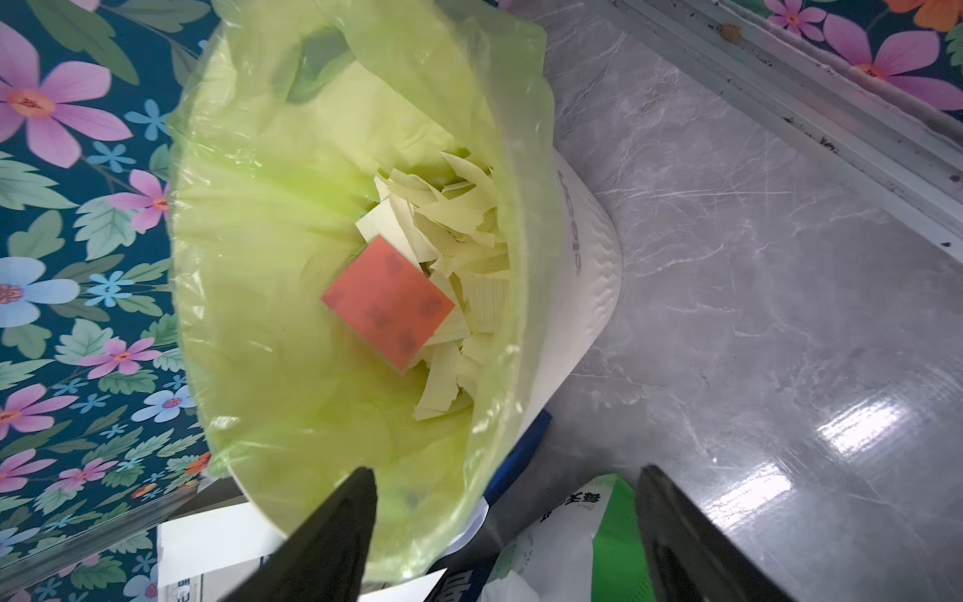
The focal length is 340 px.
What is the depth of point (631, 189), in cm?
36.3
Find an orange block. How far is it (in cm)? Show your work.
Location: (384, 302)
Edges: (349, 266), (429, 338)
Size in pixels = sqrt((429 - 349)^2 + (338 - 266)^2) = 108 px
True size: about 9.3 cm
Depth = focal length * true size / size in pixels = 340 * 9.3 / 108 = 29.3 cm
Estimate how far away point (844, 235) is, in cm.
28.5
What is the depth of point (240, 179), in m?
0.232
